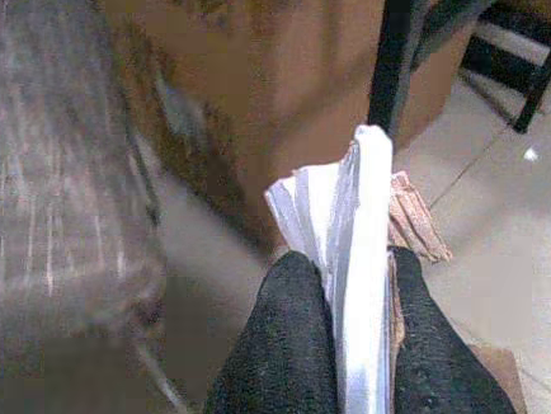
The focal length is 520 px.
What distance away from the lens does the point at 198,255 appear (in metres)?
0.825

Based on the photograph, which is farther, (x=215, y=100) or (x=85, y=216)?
(x=215, y=100)

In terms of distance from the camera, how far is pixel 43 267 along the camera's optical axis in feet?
1.121

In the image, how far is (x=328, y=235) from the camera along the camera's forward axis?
0.091 metres

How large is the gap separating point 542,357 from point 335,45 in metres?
0.533

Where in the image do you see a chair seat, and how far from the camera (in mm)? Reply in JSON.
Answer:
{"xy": [10, 174], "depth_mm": 385}

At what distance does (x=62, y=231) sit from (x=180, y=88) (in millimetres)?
333

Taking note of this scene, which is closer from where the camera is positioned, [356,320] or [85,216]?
[356,320]

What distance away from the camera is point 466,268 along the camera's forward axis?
80.5cm

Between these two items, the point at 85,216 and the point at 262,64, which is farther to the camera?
the point at 262,64

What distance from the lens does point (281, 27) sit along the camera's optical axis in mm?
488

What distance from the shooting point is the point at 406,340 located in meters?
0.066

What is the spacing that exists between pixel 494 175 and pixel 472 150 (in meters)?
0.063

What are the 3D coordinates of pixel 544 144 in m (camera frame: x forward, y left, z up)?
(0.938, -0.495, 0.116)

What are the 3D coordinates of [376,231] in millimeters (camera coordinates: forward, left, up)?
(78, -15, -4)

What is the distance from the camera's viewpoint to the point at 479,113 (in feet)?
3.223

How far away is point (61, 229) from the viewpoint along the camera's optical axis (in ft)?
1.183
